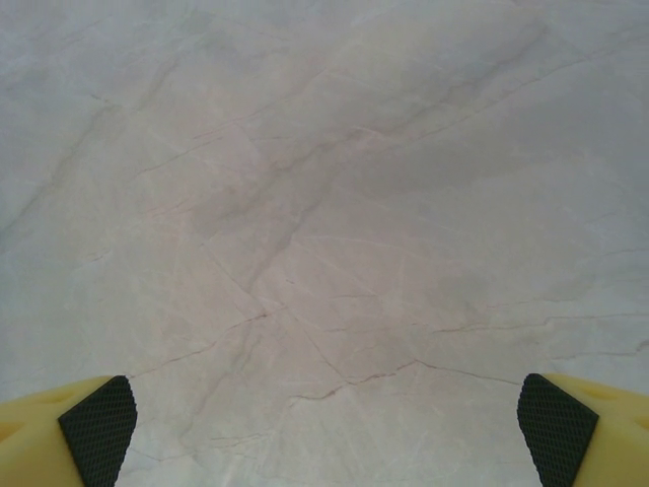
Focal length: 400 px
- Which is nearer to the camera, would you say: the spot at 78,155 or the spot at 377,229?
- The spot at 377,229
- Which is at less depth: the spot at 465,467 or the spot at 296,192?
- The spot at 465,467
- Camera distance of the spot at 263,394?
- About 21.3 cm
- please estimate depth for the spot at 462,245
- About 19.1 cm
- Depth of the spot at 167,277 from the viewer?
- About 24.1 cm
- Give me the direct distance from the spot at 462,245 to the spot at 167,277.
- About 17.0 cm
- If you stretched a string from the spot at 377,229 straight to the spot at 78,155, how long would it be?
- About 21.9 cm
